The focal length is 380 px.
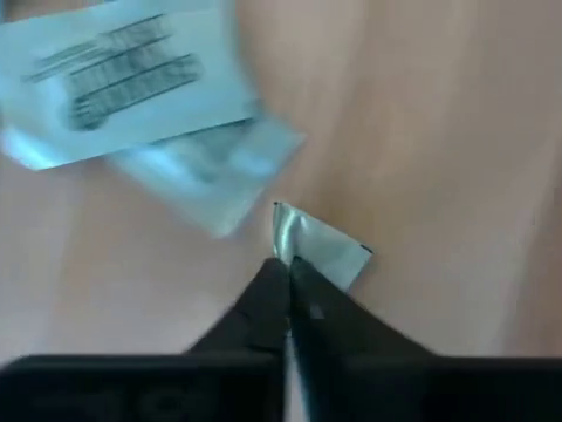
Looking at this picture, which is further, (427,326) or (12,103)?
(427,326)

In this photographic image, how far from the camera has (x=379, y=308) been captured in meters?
0.12

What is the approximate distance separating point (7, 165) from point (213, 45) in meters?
0.06

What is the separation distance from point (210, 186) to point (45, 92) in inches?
1.83

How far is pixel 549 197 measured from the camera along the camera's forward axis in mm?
121

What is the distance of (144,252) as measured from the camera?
10.2 centimetres

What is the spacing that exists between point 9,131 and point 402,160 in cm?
10.4

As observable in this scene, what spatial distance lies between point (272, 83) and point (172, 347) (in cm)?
7.9

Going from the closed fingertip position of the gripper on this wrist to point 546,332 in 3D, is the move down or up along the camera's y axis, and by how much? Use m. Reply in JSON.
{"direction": "down", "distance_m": 0.020}

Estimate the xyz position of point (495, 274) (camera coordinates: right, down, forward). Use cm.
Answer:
(6.7, 2.0, 12.2)

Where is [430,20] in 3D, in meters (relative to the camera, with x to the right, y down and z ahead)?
(0.041, -0.052, 0.106)

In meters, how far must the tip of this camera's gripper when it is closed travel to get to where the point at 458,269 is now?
0.05

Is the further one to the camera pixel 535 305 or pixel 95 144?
pixel 535 305

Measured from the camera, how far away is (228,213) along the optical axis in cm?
10.4

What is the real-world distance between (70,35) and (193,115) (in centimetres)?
3.5

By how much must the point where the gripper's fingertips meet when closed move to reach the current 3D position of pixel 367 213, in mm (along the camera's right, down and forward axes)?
(22, -19, 2)

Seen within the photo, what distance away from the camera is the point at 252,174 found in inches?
4.08

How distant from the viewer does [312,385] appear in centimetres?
7.8

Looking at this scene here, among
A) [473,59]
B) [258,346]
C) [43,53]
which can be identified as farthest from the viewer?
[473,59]

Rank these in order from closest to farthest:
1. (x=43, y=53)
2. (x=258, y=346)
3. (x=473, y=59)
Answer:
(x=258, y=346) < (x=43, y=53) < (x=473, y=59)

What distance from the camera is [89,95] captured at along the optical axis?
0.09 m

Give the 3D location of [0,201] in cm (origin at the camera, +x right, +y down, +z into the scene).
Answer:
(-7.3, -0.3, 9.4)

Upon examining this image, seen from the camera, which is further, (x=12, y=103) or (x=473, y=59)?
(x=473, y=59)

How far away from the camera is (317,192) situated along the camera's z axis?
0.11 metres

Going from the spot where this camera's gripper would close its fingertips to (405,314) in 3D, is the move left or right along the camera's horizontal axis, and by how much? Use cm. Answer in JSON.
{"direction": "right", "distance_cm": 3.5}

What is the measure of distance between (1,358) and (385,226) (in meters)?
0.12

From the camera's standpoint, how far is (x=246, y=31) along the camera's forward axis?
0.323 ft
